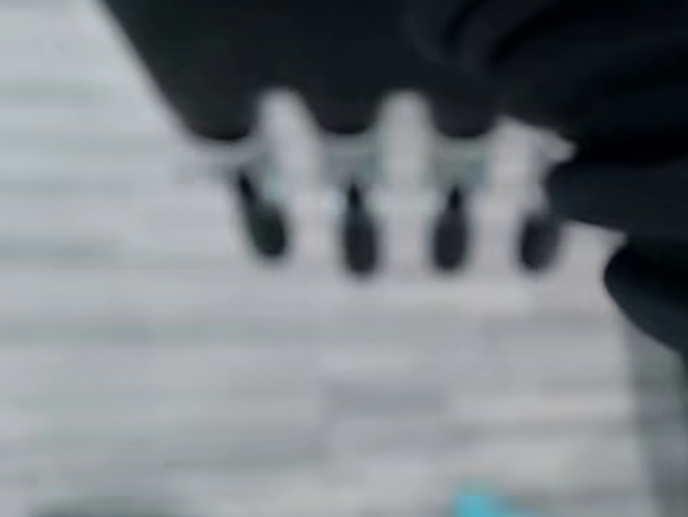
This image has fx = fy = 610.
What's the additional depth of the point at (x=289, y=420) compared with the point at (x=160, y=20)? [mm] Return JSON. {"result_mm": 494}
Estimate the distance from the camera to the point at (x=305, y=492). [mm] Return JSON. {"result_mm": 555}
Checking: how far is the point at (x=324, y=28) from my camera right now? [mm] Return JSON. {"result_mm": 86}
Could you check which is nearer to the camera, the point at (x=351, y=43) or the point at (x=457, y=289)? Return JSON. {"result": "point at (x=351, y=43)"}
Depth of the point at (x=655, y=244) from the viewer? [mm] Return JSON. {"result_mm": 78}
